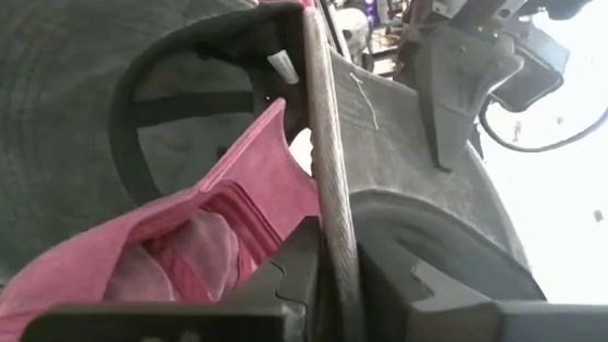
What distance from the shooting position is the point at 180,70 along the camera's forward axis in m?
0.227

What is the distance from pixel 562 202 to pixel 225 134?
15.360 feet

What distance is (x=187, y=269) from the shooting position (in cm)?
17.3

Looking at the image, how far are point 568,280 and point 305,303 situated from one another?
4746 mm

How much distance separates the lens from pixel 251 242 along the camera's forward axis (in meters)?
0.251

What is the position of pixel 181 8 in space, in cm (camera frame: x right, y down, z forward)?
(-6.0, -8.0, 17.0)

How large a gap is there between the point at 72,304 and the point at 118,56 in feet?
0.519

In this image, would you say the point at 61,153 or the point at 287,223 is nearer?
the point at 61,153

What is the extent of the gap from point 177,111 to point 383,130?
129mm

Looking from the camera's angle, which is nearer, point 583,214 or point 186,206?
point 186,206

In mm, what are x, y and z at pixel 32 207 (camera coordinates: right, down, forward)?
(-114, 15, 144)

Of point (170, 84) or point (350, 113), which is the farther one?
point (170, 84)

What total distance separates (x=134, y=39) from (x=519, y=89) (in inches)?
10.24

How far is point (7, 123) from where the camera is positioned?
0.453 feet

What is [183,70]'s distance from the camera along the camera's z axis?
229 millimetres

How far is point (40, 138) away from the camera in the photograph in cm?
15.0

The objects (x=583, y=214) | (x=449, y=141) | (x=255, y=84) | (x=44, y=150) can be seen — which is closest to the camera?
(x=44, y=150)

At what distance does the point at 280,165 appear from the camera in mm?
280

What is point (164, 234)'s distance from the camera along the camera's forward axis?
0.567 ft

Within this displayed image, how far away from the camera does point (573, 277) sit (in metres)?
3.696

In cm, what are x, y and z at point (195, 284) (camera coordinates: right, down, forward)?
(-5.3, 5.5, 17.2)

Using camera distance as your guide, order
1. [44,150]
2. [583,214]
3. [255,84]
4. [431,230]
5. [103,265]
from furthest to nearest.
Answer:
1. [583,214]
2. [255,84]
3. [431,230]
4. [44,150]
5. [103,265]

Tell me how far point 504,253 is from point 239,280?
0.143 meters
